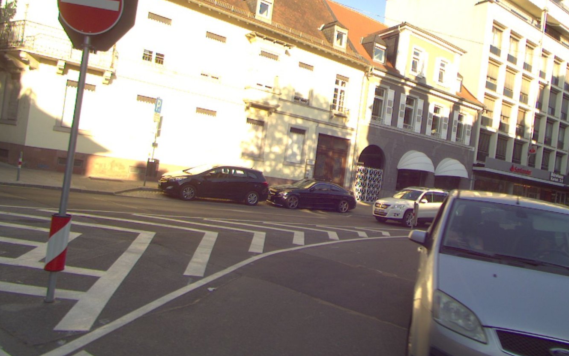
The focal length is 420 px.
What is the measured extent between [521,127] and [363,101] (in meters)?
20.1

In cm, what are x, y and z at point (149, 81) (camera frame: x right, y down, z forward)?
(-599, -419, 1970)

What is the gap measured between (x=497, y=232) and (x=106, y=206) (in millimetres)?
9892

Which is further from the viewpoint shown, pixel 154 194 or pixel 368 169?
pixel 368 169

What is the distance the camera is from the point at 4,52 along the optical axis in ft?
57.3

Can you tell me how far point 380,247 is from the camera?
10.5 meters

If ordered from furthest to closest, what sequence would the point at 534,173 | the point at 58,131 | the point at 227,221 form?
the point at 534,173
the point at 58,131
the point at 227,221

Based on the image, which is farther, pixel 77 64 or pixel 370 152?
pixel 370 152

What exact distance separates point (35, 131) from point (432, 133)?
23904mm

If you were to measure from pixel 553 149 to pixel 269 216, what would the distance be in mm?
36748

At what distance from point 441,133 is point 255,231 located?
939 inches

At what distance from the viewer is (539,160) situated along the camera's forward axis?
3817 centimetres

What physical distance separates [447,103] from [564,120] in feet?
60.7

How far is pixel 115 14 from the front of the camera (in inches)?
161

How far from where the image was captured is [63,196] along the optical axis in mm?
12919

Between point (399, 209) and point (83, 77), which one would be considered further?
point (83, 77)

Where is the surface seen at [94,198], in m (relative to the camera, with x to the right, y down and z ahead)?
(-5.66, 0.60, 13.48)

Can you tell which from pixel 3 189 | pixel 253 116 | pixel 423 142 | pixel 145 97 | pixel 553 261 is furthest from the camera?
pixel 423 142

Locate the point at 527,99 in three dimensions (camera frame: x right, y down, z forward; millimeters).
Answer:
(22341, -6895, 36592)

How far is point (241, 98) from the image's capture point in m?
22.1

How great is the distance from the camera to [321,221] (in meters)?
15.0

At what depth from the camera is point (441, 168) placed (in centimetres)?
3002

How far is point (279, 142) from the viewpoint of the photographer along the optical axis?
23.5m
